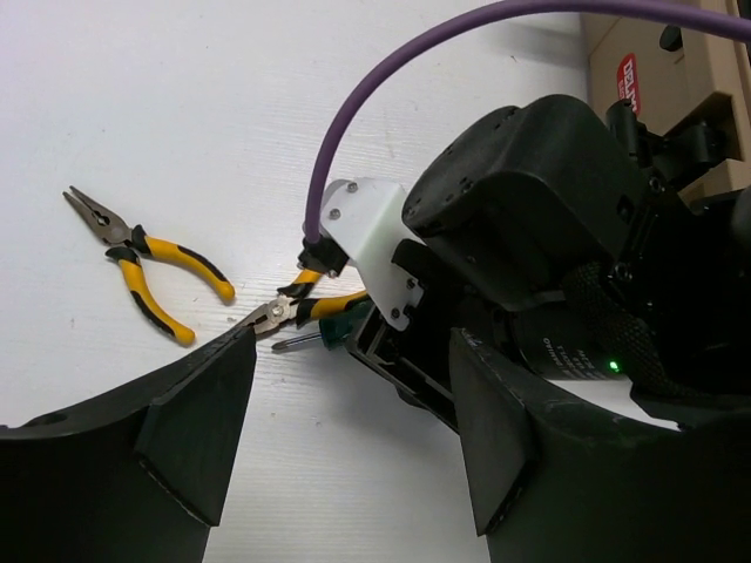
Compared with the fingertips, the yellow-handled pliers @ (x=126, y=239) sits off to the side by 7 inches left.
The along-axis distance from the fingertips to the yellow-handled pliers @ (x=126, y=239) works out to 7 inches.
From the end effector fingertips to the green-handled screwdriver @ (x=337, y=327) it is 8 inches.
